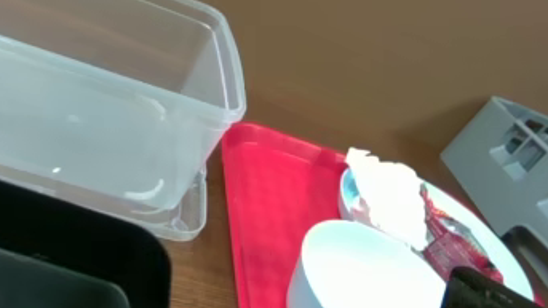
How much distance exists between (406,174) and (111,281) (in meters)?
0.303

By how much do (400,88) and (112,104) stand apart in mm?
458

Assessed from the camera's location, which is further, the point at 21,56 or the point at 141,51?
the point at 141,51

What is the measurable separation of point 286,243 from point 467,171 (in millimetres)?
344

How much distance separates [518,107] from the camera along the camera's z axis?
681 mm

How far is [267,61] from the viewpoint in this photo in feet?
2.063

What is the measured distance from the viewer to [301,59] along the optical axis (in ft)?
2.079

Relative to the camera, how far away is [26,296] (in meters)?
0.263

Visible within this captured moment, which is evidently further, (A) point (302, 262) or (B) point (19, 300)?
(A) point (302, 262)

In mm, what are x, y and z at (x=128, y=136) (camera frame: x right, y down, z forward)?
(-91, -11, 316)

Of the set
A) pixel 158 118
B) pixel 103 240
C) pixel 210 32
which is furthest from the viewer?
pixel 210 32

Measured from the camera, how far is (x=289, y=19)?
23.67 inches

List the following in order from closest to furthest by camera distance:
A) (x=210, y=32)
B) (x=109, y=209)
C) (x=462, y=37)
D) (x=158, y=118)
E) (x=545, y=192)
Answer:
(x=158, y=118), (x=109, y=209), (x=210, y=32), (x=545, y=192), (x=462, y=37)

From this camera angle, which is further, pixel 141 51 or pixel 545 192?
pixel 545 192

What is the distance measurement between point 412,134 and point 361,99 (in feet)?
0.310

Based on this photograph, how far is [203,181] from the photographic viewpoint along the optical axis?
406mm

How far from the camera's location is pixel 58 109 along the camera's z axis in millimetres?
292

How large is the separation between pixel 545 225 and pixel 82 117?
0.469 m

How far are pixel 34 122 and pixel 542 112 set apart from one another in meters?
0.654

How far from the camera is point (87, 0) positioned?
1.380ft

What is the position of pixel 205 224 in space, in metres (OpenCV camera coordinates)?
(-0.050, 0.049, 0.368)

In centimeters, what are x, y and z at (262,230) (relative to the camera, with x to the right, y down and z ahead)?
(-1.0, 5.8, 40.5)

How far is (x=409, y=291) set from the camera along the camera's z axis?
1.259 feet
